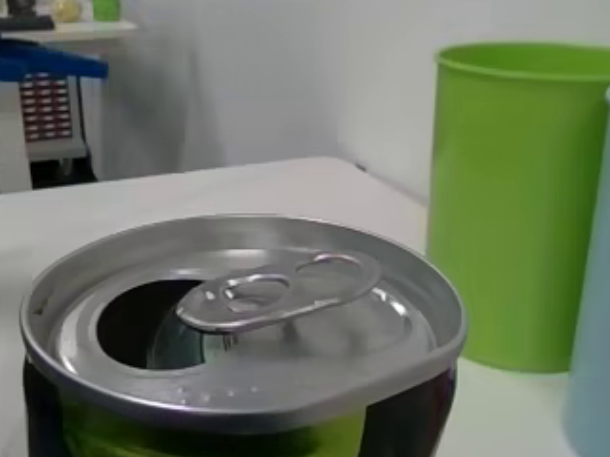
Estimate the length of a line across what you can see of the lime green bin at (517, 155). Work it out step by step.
Physical span ≈ 26.6 cm
Edges: (536, 371), (553, 44)
Span in pixels = √((553 - 536)² + (371 - 44)²) = 327 px
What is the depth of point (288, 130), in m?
1.29
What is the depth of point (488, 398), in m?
0.53
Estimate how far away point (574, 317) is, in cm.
53.5
